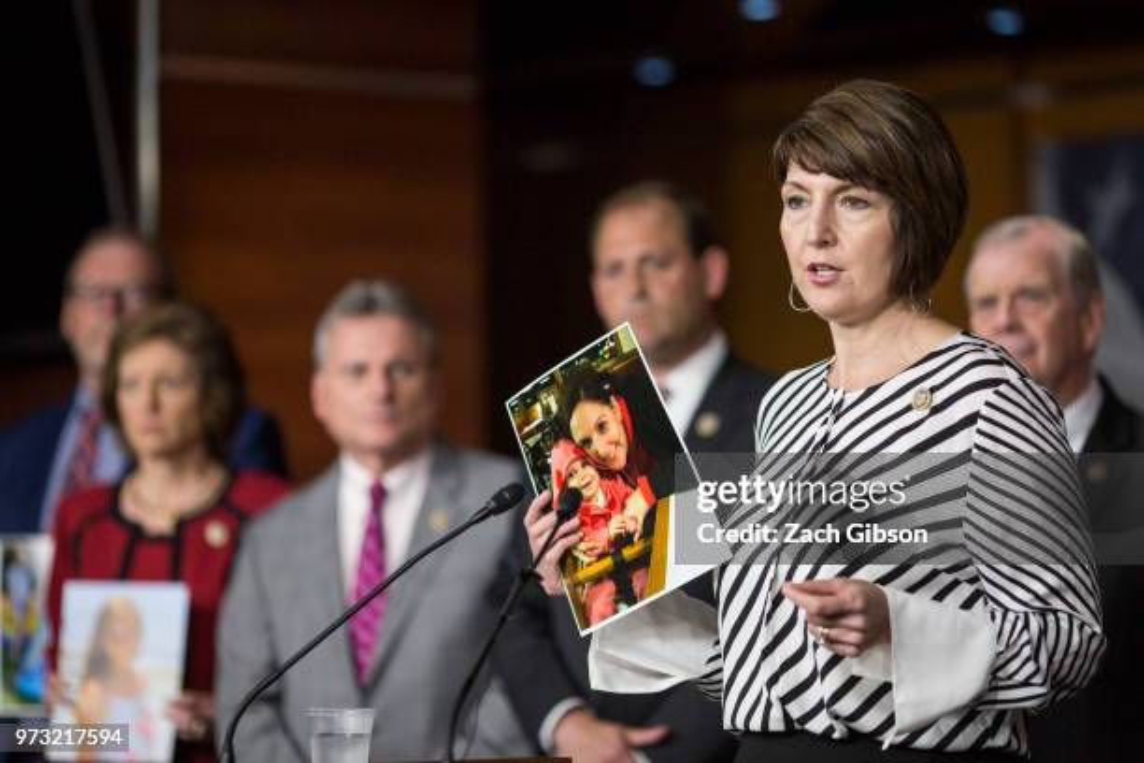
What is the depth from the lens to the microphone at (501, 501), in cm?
446.1
